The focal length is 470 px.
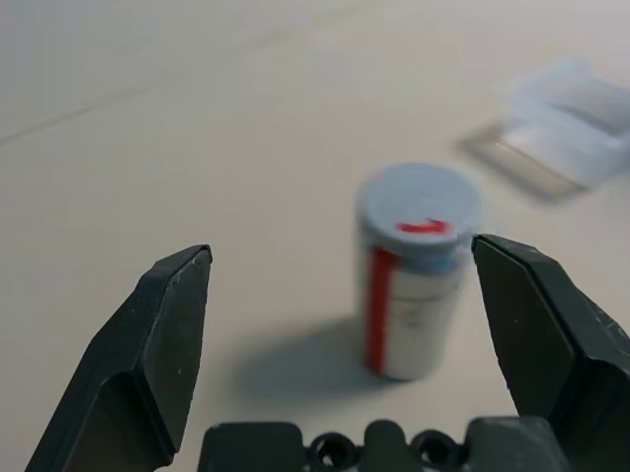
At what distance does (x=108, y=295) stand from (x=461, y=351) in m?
0.23

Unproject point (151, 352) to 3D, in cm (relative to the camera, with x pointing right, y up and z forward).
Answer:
(-3.0, -2.1, 8.3)

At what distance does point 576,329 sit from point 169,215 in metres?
0.32

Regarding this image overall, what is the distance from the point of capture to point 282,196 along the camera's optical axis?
0.37m

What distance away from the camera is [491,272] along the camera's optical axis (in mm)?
114

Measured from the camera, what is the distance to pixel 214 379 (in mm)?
263

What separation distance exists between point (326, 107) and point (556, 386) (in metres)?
0.40

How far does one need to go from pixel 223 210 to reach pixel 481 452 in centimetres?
31.7

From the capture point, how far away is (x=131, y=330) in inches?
3.36

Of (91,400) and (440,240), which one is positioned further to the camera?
(440,240)

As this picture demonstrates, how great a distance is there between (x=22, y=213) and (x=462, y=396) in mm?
350

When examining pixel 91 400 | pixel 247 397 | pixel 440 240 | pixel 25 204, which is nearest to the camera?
pixel 91 400

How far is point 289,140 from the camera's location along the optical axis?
0.42 metres

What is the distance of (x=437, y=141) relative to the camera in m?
0.41

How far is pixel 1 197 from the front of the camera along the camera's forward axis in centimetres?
37.8

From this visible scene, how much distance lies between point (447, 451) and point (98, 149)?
1.417 ft

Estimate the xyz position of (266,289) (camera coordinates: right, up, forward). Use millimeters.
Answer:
(-32, -35, 307)

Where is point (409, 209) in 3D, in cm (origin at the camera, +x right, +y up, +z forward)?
(3.6, 1.0, 17.9)

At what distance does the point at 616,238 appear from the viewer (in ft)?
1.08

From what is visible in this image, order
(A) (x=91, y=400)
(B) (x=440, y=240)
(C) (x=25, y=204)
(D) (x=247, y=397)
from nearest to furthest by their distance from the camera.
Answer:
(A) (x=91, y=400), (B) (x=440, y=240), (D) (x=247, y=397), (C) (x=25, y=204)

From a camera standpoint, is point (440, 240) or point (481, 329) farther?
point (481, 329)

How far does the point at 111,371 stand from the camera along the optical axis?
77 millimetres

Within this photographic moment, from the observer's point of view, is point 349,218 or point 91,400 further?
point 349,218
